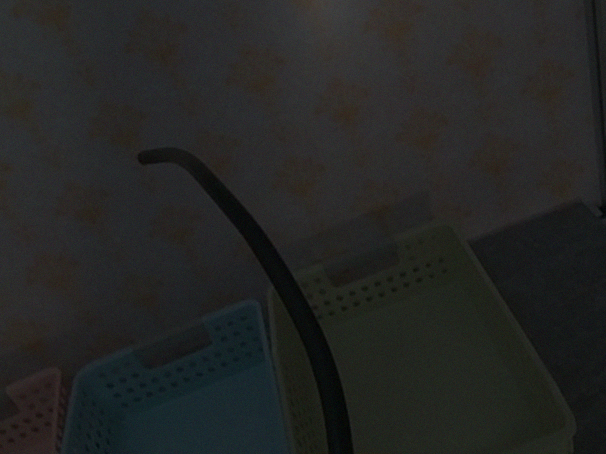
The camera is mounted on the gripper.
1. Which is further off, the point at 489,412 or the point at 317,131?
point at 317,131
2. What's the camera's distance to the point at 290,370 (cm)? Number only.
60.1
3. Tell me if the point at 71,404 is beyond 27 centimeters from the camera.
Yes
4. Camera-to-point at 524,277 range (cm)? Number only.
67.2
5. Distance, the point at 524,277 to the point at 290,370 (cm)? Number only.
27.4
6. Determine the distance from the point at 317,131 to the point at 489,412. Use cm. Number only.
32.4
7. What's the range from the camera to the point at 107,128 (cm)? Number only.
63.2
